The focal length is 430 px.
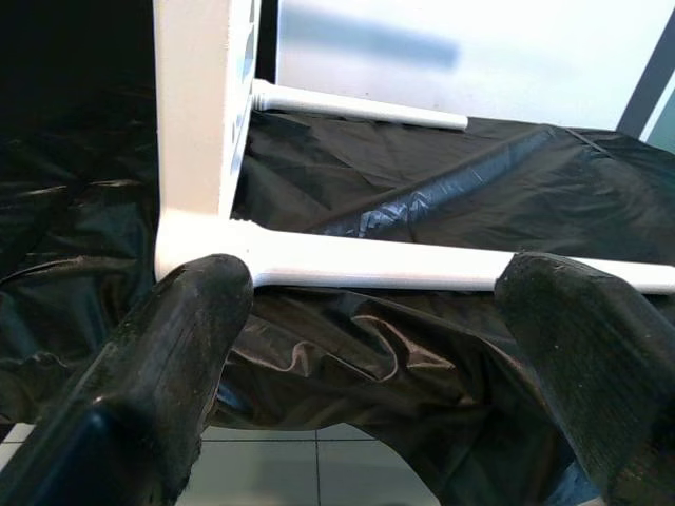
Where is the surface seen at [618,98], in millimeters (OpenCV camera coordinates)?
(624, -346, 937)

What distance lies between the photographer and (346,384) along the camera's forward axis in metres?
0.250

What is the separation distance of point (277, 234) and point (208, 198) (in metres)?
0.056

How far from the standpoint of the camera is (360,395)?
0.258 meters

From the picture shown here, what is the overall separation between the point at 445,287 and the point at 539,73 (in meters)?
0.793

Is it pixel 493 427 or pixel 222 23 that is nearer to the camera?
pixel 222 23

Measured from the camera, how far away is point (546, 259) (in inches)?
3.49

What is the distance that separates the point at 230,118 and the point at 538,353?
226 mm

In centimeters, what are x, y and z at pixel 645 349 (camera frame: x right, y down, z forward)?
(4.5, 1.4, 6.1)

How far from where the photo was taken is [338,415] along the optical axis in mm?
270

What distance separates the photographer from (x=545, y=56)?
0.886 m

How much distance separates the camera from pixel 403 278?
12.16 inches

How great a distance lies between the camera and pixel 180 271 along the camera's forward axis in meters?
0.081

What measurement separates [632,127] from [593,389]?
114.4 cm

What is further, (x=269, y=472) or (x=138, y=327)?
(x=269, y=472)

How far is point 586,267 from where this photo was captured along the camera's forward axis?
0.082 m

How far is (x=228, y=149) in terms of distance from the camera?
25.6 cm

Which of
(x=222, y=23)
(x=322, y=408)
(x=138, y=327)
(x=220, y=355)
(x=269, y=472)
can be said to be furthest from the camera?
(x=269, y=472)

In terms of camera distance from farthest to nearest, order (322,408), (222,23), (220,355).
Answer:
(322,408) → (222,23) → (220,355)

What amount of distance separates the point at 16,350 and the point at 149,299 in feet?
0.691

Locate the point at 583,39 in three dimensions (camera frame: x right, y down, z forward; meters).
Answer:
(0.510, -0.448, 0.877)

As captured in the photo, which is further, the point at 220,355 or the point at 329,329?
the point at 329,329

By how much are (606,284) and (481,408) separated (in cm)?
22.7
